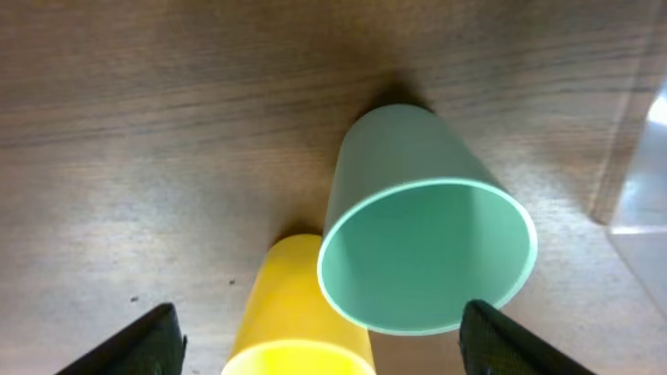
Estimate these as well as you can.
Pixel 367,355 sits 7.4 inches from the camera.
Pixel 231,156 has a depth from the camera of 8.7 inches.
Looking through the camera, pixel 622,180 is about 8.8 inches away.
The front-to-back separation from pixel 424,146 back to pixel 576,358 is 6.7 inches.
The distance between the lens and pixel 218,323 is 11.9 inches.
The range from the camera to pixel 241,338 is 7.5 inches.
